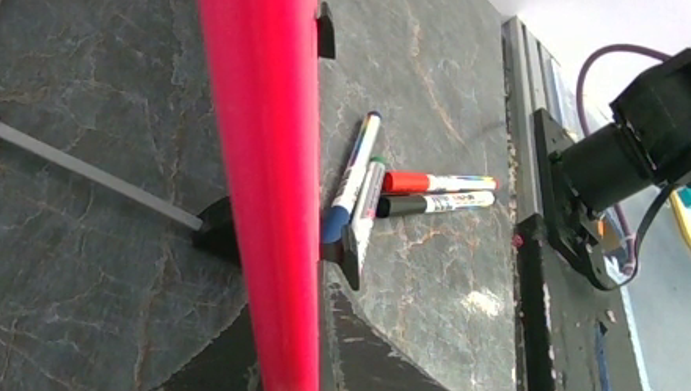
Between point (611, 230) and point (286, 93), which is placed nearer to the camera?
point (286, 93)

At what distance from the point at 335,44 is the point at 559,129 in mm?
320

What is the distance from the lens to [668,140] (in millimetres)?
529

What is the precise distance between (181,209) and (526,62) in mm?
586

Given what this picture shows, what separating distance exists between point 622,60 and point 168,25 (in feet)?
2.306

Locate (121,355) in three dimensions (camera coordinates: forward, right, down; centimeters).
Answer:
(21.1, -7.1, 5.0)

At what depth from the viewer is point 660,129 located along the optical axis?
534mm

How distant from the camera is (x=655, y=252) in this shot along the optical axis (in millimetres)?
736

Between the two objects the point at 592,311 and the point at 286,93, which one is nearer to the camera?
the point at 286,93

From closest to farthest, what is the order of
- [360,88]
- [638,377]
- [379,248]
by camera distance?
[379,248] < [360,88] < [638,377]

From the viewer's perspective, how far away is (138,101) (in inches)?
10.82

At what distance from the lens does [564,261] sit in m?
0.522

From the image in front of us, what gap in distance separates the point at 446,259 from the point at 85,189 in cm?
22.7

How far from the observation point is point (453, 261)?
40.2 centimetres

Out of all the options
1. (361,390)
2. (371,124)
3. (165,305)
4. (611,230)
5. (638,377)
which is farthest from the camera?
(611,230)

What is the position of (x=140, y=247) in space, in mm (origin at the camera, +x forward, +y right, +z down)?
(238, -73, 18)

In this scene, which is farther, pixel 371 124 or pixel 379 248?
pixel 371 124

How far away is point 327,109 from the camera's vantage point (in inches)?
15.18

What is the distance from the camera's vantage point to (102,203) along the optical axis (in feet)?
0.772

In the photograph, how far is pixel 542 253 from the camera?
0.497m

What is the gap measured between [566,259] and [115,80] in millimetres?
376

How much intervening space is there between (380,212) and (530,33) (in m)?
0.559

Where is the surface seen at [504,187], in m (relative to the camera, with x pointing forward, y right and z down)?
(0.524, 0.120, -0.006)
